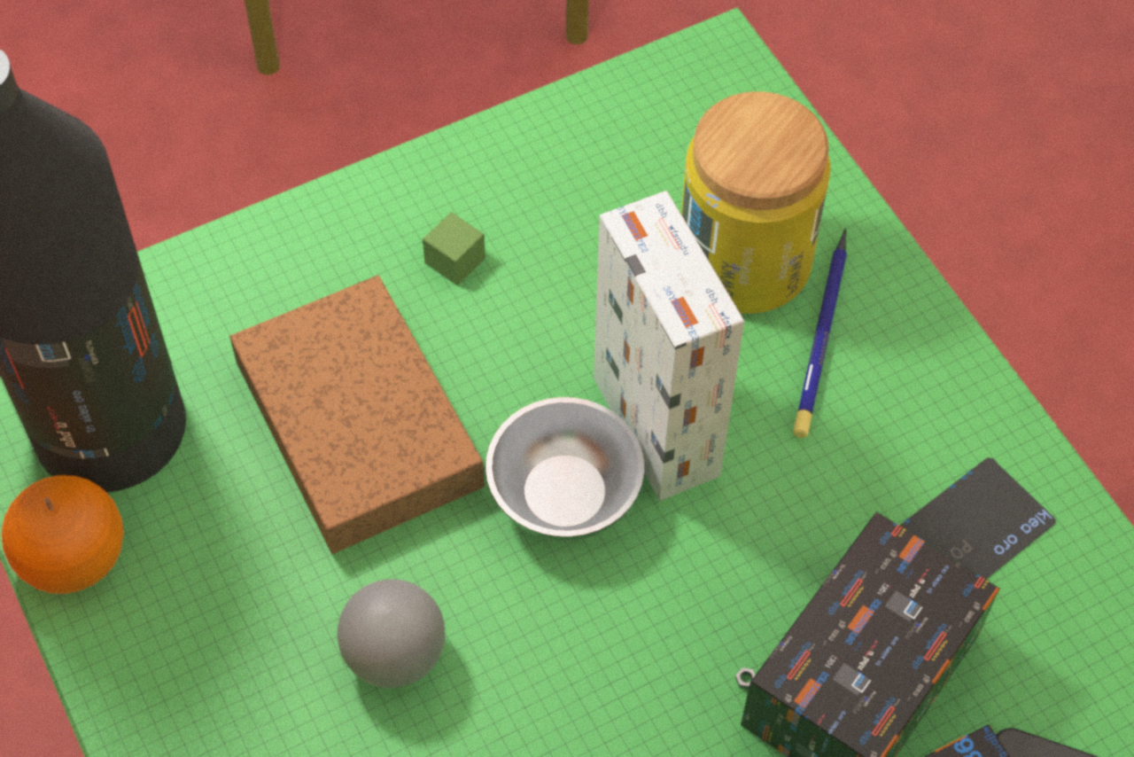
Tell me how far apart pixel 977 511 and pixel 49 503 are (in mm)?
507

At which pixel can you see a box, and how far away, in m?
(869, 649), 0.998 m

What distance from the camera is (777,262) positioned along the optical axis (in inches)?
44.37

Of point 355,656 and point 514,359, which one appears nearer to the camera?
point 355,656

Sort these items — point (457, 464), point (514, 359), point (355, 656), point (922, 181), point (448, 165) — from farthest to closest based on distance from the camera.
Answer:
point (922, 181) > point (448, 165) > point (514, 359) > point (457, 464) > point (355, 656)

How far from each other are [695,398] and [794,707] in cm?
16.6

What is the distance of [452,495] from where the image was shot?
1100mm

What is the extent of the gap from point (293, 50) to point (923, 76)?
2.532ft

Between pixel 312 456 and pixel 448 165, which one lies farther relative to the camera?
pixel 448 165

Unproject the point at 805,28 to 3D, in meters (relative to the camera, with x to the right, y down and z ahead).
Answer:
(0.296, -0.433, 2.445)

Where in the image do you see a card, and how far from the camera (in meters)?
(982, 519), 1.103 meters

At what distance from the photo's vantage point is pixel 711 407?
1.041 m

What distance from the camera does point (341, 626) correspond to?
1.022 metres

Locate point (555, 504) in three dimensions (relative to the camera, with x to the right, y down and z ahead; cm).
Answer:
(-0.6, 7.1, 110.2)

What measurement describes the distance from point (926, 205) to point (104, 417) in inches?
56.81

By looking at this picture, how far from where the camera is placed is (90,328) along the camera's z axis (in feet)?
3.208

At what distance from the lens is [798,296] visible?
1.182 metres

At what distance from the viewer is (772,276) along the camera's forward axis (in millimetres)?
1138

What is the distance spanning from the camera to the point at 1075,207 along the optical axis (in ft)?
7.561
